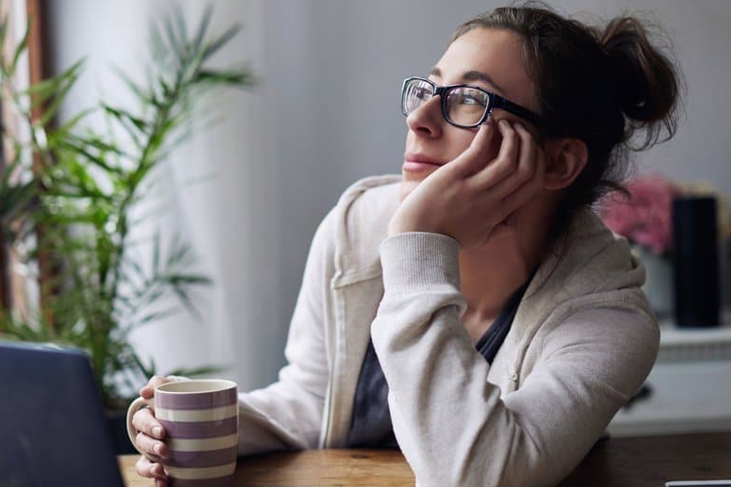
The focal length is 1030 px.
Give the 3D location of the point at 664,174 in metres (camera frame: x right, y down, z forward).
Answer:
(0.95, -0.22, 3.25)

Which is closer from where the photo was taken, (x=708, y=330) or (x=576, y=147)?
(x=576, y=147)

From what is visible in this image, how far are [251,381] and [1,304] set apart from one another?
787mm

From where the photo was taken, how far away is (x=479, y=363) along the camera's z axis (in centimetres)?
111

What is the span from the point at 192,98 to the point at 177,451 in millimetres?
1710

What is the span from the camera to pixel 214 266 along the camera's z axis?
287 cm

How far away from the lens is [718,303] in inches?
113

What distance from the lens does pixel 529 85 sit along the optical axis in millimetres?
1338

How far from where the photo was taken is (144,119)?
264 cm

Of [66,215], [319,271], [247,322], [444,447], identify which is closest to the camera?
[444,447]

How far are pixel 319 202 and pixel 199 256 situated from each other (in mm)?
503

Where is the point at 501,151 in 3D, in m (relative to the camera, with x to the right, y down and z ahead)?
(0.17, -0.12, 1.28)

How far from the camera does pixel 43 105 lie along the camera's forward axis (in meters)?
2.89

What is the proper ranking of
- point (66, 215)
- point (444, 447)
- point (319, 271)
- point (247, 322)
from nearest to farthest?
point (444, 447) < point (319, 271) < point (66, 215) < point (247, 322)

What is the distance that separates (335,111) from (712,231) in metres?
1.18

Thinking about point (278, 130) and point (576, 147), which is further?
point (278, 130)

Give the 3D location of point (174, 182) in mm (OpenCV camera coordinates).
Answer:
(-516, -166, 2779)

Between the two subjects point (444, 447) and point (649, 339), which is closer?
point (444, 447)

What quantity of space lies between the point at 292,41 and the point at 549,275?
200 cm

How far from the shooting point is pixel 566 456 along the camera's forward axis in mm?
1091

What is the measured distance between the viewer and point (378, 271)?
1.44m

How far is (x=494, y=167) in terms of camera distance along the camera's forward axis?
126 centimetres

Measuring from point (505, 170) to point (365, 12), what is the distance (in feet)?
6.63
